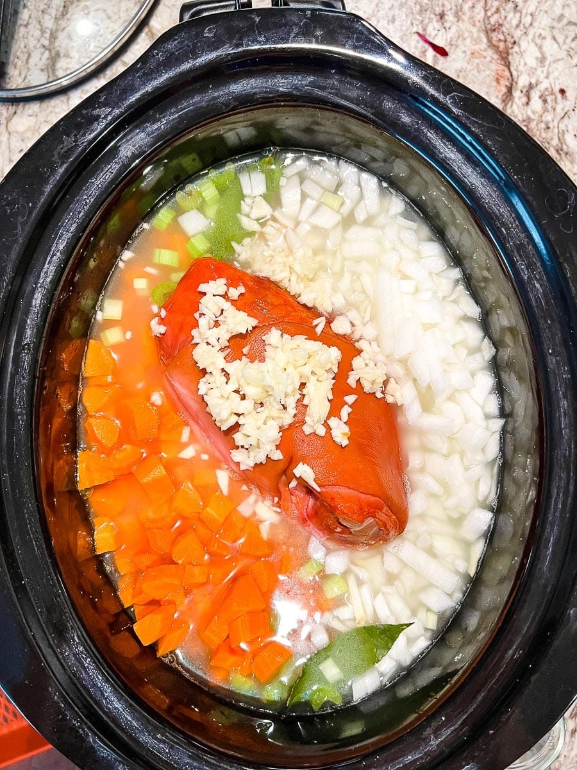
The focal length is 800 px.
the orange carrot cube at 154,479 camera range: 33 centimetres
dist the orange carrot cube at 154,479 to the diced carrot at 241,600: 6 centimetres
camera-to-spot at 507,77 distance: 37 centimetres
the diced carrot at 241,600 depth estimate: 33 centimetres
